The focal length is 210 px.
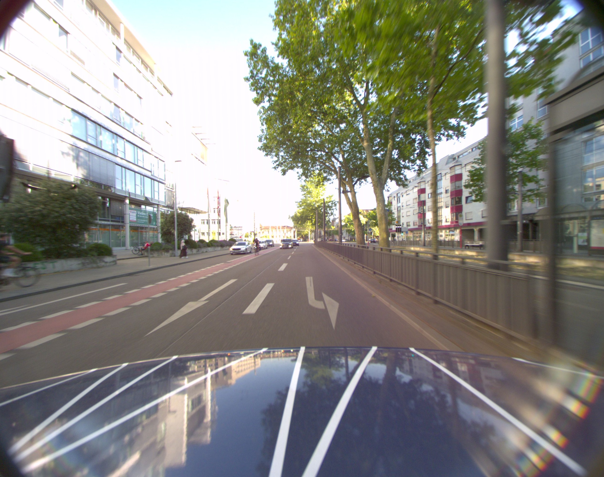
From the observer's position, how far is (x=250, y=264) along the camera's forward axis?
14702mm

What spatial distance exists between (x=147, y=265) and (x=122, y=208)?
17.9 m

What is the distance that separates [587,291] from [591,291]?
0.06m

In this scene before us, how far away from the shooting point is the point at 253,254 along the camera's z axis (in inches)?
936

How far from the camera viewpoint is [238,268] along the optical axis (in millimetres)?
12473

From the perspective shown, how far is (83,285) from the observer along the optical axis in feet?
27.8

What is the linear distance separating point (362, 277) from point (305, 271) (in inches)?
131

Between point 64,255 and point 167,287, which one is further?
point 64,255

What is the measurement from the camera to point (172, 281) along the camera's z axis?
363 inches

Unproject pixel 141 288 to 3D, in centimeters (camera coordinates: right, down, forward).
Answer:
(-620, 181, 810)

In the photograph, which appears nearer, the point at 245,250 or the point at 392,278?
the point at 392,278

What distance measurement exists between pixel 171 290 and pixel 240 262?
8148mm

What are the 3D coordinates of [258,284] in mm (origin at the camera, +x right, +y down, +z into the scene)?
(-1662, 1625, 7899)

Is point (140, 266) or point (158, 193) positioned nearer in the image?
point (140, 266)

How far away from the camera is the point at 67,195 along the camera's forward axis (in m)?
10.6

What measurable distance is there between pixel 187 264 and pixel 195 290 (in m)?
9.96

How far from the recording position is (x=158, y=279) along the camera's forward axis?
388 inches

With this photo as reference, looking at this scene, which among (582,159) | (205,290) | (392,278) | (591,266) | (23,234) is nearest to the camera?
(392,278)

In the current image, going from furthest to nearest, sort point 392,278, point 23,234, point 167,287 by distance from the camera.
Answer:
point 23,234
point 167,287
point 392,278

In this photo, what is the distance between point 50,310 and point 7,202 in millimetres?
4259

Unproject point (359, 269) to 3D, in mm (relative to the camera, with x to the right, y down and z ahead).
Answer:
(2474, 1264, 9325)

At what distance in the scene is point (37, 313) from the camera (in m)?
5.44

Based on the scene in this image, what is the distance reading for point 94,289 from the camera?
8169mm
